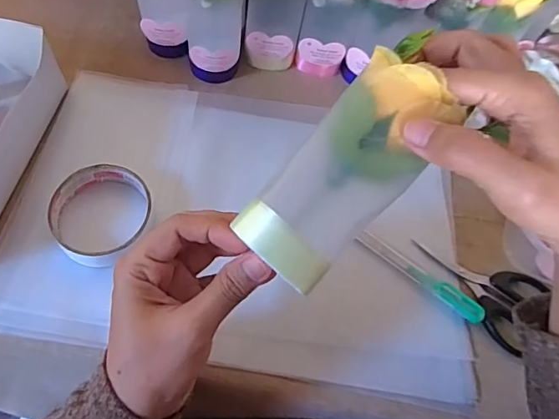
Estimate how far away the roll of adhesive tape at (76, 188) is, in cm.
38.2
